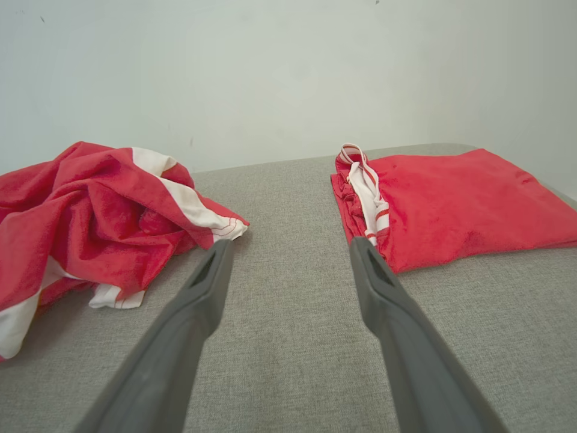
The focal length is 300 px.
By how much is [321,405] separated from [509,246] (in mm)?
186

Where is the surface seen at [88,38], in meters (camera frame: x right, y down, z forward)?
(-0.342, -0.304, 0.530)

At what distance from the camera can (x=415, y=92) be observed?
1.919 ft

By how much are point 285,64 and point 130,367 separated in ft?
1.915

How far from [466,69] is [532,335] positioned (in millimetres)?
567

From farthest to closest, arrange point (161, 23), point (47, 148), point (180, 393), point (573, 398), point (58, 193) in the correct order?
point (47, 148), point (161, 23), point (58, 193), point (573, 398), point (180, 393)

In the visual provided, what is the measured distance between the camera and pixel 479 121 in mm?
611

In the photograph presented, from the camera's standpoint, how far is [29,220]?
0.665 ft

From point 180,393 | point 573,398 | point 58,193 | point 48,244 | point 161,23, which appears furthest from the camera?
point 161,23

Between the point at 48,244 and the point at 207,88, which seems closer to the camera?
the point at 48,244

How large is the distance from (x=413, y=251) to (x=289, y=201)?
0.501 ft

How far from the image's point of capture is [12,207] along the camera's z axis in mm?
254

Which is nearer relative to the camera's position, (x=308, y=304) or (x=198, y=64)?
(x=308, y=304)

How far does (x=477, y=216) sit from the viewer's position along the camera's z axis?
23.4 centimetres

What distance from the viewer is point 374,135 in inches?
24.45

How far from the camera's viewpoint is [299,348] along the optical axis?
18.0cm

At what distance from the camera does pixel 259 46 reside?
54.3 centimetres

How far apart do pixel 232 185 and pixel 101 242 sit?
0.620ft

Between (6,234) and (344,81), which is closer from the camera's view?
(6,234)

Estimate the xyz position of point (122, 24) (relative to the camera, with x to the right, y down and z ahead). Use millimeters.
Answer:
(-280, -323, 523)

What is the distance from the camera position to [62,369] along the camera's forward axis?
0.611 feet

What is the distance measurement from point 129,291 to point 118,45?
20.04 inches

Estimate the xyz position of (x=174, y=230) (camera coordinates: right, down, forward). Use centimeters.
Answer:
(-9.4, 1.2, 24.9)
